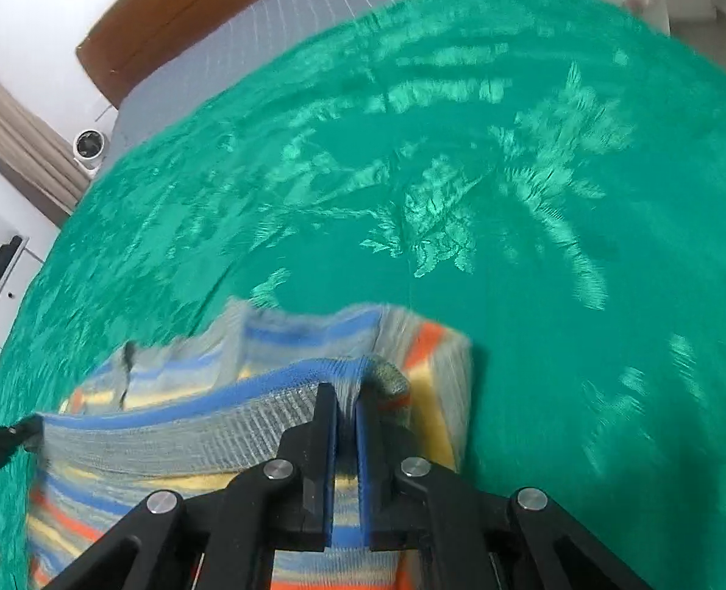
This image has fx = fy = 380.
the spot at 313,24/the spot at 624,486 closer to camera: spot at 624,486
range to the spot at 200,47 (centimeters): 110
closer to viewer the spot at 155,380 vs the spot at 266,322: spot at 266,322
depth at the spot at 430,167 (centimeters): 25
estimated depth of the spot at 52,512 (centimeters): 22
range the spot at 200,47 to the spot at 313,24 (centimeters): 59
